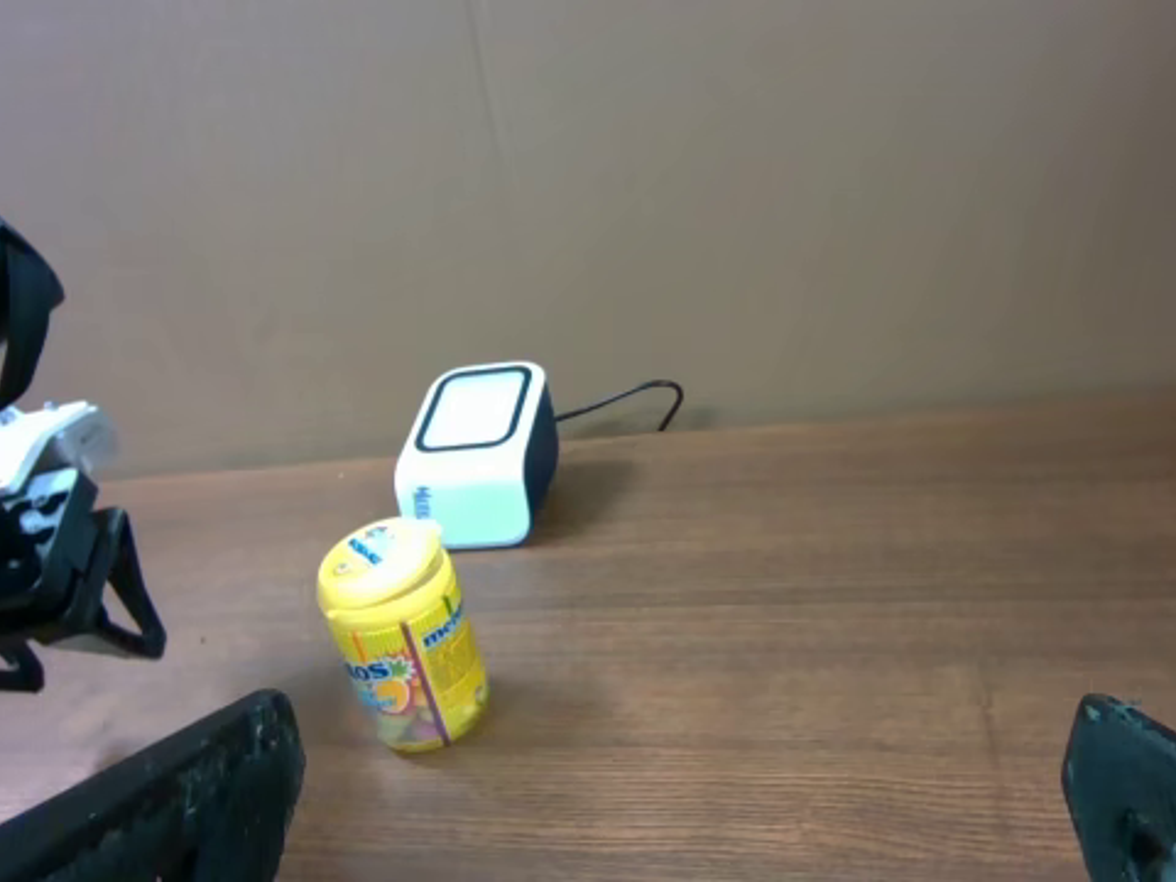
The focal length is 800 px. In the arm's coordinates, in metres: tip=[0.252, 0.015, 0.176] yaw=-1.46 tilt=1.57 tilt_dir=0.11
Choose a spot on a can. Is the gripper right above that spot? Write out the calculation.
Can: at (388, 591)
Where the gripper would land: below the image
Offset right in the image ≈ -0.139 m
Offset up in the image ≈ 0.199 m
Image right, in the arm's axes = (cos(yaw), sin(yaw)) = (cos(-1.46), sin(-1.46)) = (0.111, -0.994)
Image up, in the arm's axes = (-sin(yaw), cos(yaw)) = (0.994, 0.111)
Move = offset right · image right + offset up · image up = -0.139 · (0.111, -0.994) + 0.199 · (0.994, 0.111) = (0.182, 0.160) m
New position = tip + move = (0.252, 0.015) + (0.182, 0.160) = (0.434, 0.175) m
Length of the move = √(0.182² + 0.160²) = 0.242 m
Lined up (within 0.02 m)? 0.242 ≥ 0.02, so no
